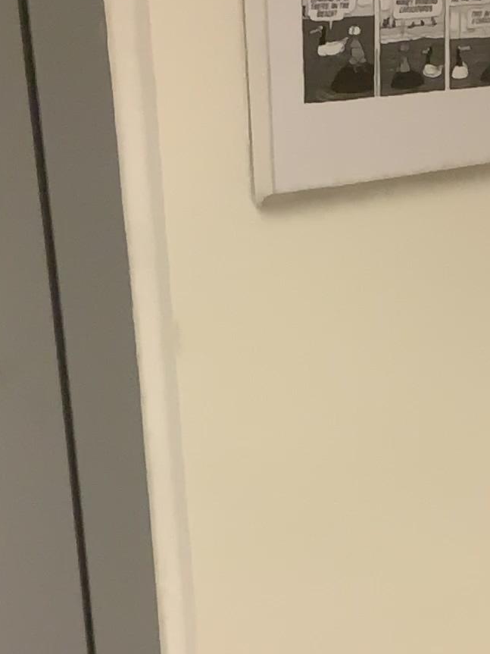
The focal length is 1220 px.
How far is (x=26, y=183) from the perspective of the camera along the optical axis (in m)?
0.55

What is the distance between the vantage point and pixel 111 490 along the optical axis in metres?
0.60

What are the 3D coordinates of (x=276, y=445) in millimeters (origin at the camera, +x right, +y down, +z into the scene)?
(16, 60, 622)

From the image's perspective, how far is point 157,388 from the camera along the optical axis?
0.58 meters

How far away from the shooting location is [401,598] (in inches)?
27.1

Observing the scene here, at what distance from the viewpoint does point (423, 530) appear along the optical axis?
2.25 ft

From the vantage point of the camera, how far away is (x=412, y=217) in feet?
2.09

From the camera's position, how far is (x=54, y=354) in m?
0.57

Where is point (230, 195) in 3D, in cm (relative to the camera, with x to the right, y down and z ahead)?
(-1, -6, 57)

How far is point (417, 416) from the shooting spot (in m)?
0.67

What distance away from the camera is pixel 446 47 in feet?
2.02

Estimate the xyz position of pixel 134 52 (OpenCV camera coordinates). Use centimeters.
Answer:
(-5, -12, 54)
